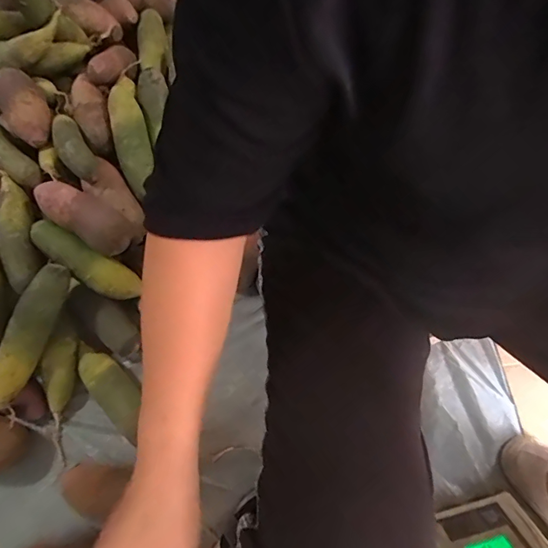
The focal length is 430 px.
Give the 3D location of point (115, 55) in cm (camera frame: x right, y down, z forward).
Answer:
(-29.5, -40.7, 80.1)

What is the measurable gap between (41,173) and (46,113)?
108mm

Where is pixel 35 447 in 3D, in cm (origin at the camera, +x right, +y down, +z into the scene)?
(-37.2, 27.0, 67.2)

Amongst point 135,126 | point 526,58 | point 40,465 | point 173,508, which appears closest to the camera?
point 526,58

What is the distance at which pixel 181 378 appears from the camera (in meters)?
0.30

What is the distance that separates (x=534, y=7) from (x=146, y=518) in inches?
13.11

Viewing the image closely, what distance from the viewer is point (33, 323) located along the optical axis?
0.63m

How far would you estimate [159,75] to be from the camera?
0.78m

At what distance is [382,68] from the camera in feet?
0.62

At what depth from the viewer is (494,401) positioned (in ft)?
2.28

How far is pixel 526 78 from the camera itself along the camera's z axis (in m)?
0.18

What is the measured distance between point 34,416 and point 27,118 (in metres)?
0.48

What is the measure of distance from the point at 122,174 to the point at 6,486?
51.4cm

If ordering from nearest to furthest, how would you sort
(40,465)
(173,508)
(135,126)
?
(173,508) → (40,465) → (135,126)

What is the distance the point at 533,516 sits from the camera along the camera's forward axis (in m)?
0.62

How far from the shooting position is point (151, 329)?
0.30 m

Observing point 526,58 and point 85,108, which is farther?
point 85,108

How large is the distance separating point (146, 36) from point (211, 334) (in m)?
0.81

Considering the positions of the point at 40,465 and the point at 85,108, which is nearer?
the point at 40,465

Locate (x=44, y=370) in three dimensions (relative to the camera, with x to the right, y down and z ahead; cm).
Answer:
(-36.2, 15.2, 68.0)

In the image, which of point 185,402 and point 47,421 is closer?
point 185,402

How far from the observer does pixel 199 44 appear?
0.762 feet

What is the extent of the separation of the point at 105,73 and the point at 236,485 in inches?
29.05
